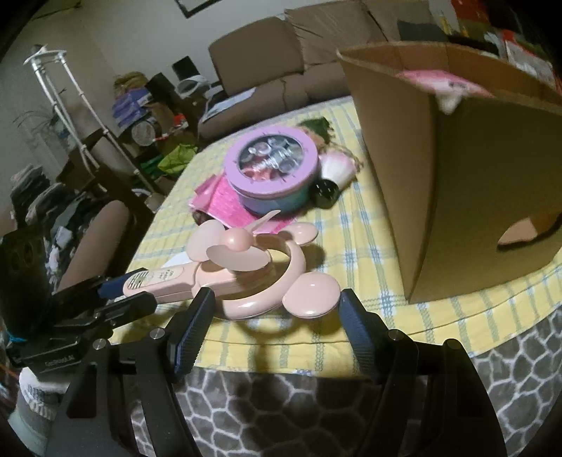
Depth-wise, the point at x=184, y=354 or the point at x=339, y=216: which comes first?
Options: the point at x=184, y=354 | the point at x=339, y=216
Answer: the point at x=184, y=354
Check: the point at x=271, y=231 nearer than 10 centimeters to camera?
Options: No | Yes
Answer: No
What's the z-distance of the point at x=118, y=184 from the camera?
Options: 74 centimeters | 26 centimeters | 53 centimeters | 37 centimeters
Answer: 74 centimeters
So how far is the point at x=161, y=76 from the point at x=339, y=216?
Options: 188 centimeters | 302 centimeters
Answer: 188 centimeters
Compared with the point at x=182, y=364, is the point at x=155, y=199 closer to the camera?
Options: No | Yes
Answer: No
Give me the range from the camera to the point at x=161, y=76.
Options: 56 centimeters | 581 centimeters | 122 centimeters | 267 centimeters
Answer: 122 centimeters
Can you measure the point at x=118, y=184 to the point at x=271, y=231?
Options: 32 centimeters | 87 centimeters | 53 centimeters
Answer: 87 centimeters
